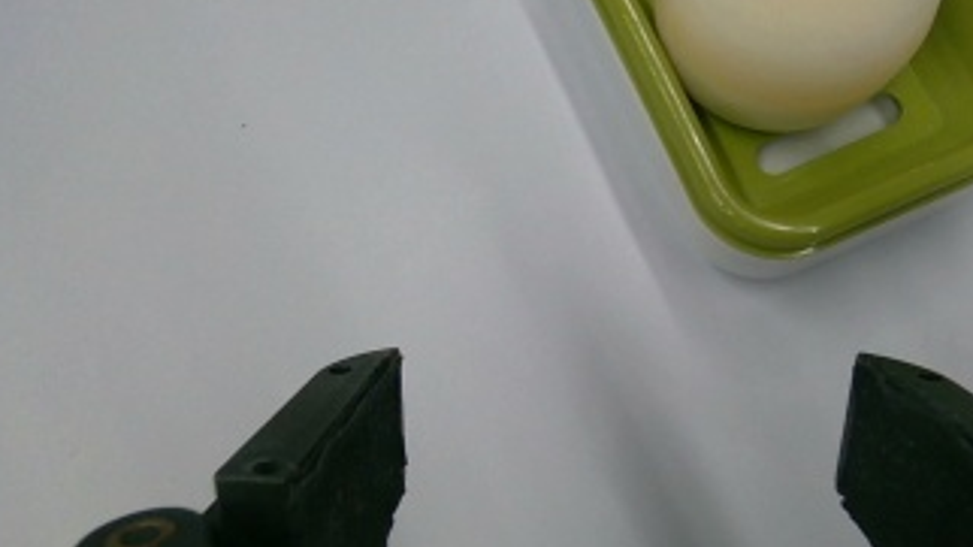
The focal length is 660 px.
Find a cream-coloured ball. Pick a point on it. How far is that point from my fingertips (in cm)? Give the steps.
Where the fingertips would meet: pixel (609, 379), depth ≈ 11.2 cm
Cream-coloured ball: pixel (787, 46), depth ≈ 14.5 cm
Forward = object depth − fingertip depth = 14.5 − 11.2 = 3.3 cm
Right of the fingertips ≈ 4.2 cm
Down from the fingertips ≈ -7.2 cm
Straight-line distance = √(forward² + right² + down²) = √(3.3² + 4.2² + (-7.2)²) = 9.0 cm
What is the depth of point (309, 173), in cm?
19.4
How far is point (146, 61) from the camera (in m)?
0.204
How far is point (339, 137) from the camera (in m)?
0.195
